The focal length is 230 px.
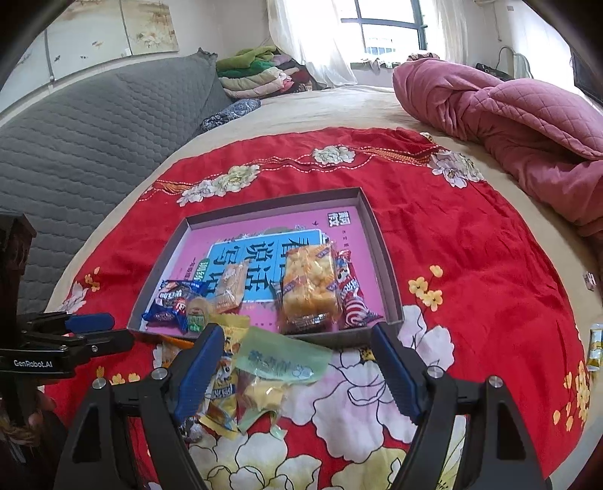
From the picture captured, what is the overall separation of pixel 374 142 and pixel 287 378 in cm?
50.9

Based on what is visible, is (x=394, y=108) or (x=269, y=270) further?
(x=394, y=108)

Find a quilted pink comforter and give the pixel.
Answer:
[528, 124]

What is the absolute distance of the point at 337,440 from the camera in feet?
0.463

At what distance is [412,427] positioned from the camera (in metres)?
0.131

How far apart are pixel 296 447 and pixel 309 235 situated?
0.256 meters

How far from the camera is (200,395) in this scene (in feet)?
0.257

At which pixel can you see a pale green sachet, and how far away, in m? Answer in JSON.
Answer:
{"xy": [283, 356], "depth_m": 0.179}

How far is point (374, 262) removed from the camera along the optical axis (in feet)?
0.842

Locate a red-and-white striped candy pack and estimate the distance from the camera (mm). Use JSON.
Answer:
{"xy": [352, 298], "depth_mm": 199}

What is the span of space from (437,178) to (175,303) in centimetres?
46.5

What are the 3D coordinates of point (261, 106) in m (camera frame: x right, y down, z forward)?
(-0.246, -1.034, 1.250)

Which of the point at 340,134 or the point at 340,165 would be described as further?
the point at 340,134

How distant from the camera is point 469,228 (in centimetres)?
26.4

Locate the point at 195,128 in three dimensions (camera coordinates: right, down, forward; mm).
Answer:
(-589, -771, 1059)

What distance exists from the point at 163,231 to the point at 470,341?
0.495m

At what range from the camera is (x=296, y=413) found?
165 millimetres

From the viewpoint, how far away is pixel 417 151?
407 millimetres

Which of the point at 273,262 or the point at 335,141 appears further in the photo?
the point at 335,141

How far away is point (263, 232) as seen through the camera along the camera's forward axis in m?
0.338
